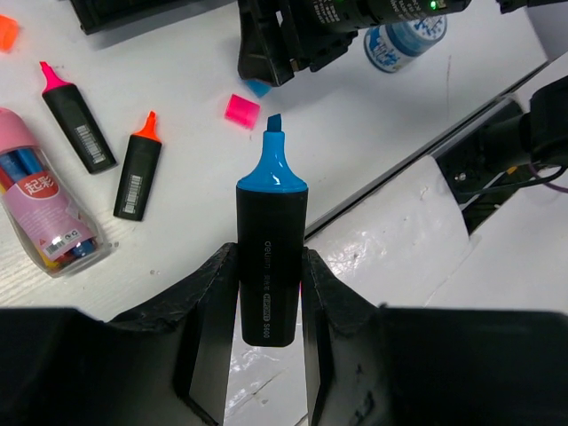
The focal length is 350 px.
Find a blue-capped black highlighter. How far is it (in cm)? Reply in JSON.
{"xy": [271, 194], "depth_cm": 12.5}
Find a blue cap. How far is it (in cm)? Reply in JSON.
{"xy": [272, 177], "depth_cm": 12.6}
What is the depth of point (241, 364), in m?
0.072
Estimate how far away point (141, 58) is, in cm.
32.4
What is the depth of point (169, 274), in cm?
31.4
